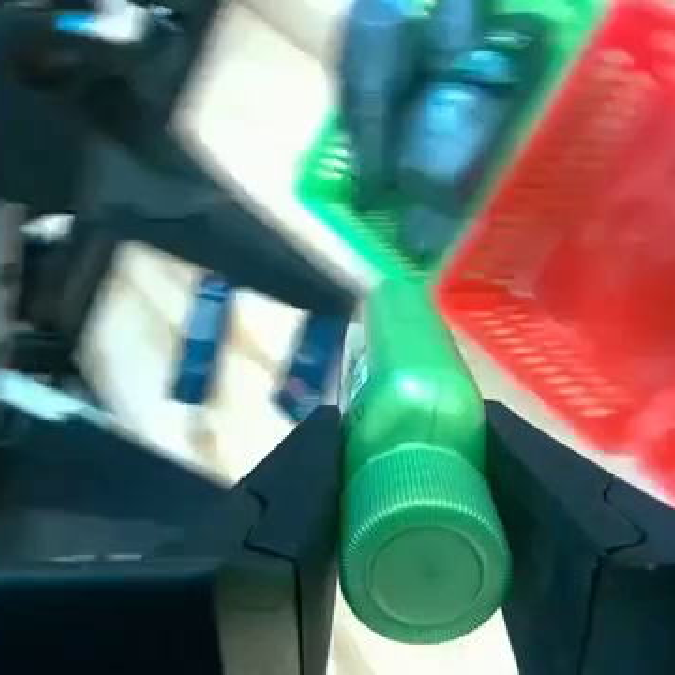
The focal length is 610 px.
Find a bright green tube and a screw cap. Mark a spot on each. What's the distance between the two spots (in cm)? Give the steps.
Bright green tube: pixel (409, 383), depth ≈ 9.4 cm
Screw cap: pixel (409, 544), depth ≈ 7.6 cm
Gap in the image plane ≈ 1.9 cm
Depth gap = 9.4 - 7.6 = 1.8 cm
Distance = √(gap in the image plane² + depth gap²) = √(1.9² + 1.8²) = 2.6 cm
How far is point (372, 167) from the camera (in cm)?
32.4
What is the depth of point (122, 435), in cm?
17.6
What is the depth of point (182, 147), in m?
0.150
